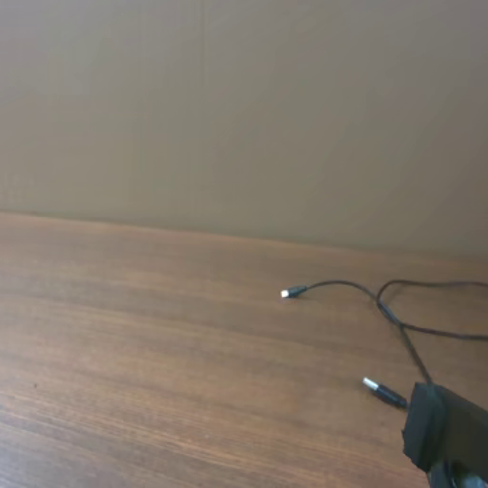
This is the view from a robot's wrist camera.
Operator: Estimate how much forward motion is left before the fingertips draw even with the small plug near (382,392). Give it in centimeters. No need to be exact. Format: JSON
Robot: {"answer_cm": 20}
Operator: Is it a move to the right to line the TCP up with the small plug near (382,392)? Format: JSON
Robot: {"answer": true}
